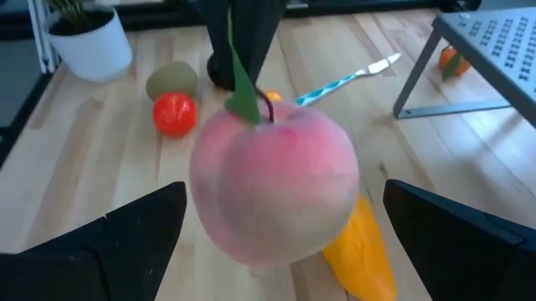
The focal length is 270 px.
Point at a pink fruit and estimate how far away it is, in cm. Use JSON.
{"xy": [274, 175], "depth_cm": 9.3}
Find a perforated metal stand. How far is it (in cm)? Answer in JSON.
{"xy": [492, 36], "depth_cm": 24.2}
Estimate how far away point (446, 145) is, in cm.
33.8
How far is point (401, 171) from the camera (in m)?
0.315
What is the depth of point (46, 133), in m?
0.353
